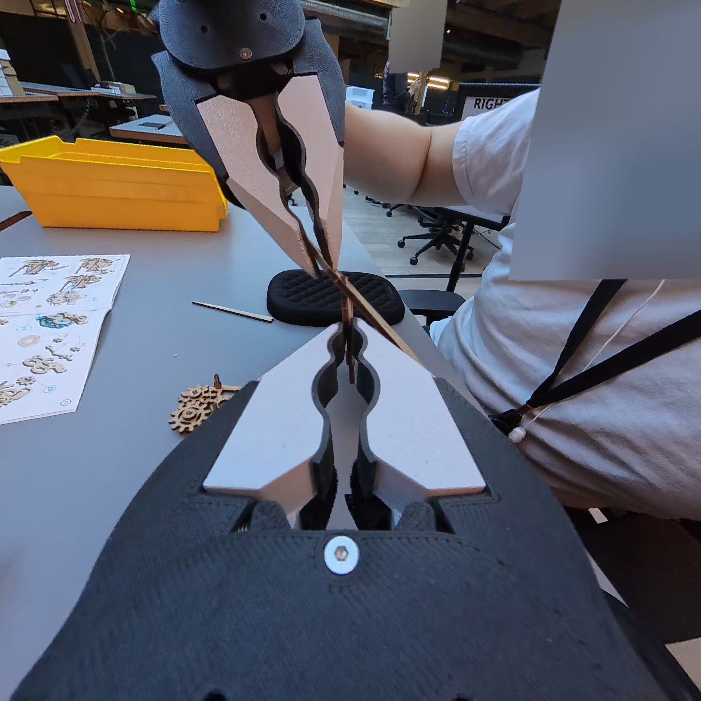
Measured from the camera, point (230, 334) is 32.9 cm away.
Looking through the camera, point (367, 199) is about 405.8 cm away.
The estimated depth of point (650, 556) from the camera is 30.1 cm.
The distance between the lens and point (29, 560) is 15.9 cm.
